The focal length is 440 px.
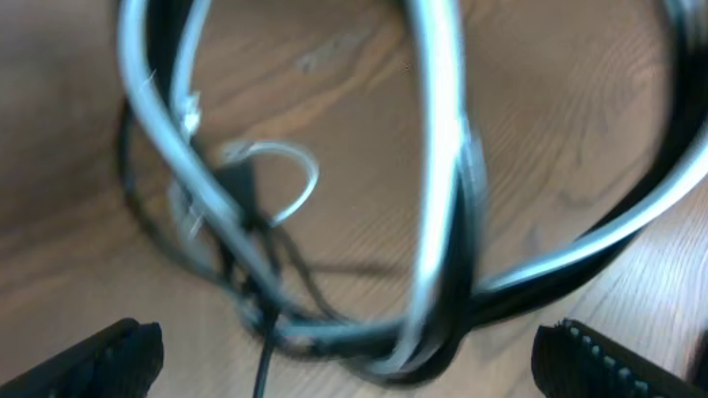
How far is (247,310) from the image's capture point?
27.0cm

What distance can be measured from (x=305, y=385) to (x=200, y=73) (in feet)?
0.73

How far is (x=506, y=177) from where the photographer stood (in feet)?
1.29

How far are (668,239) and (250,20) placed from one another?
46.7cm

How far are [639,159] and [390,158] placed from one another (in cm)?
32.4

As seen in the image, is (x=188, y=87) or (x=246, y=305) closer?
(x=246, y=305)

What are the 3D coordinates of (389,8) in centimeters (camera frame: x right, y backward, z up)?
(3.3, -40.6, 17.8)

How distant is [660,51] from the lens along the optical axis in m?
0.59

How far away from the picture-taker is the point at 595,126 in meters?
0.47

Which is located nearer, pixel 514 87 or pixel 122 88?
pixel 122 88

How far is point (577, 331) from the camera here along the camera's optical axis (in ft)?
0.29

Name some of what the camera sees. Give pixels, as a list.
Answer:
- blurred looped cables (437,190)

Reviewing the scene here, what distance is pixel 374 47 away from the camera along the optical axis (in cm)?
38.2

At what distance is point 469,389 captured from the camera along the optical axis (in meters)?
0.31

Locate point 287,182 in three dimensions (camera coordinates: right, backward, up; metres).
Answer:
(-0.046, -0.308, 0.011)

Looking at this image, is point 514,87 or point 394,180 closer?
point 394,180

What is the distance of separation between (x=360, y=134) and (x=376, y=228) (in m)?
0.08

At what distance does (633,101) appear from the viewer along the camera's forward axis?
1.714 feet
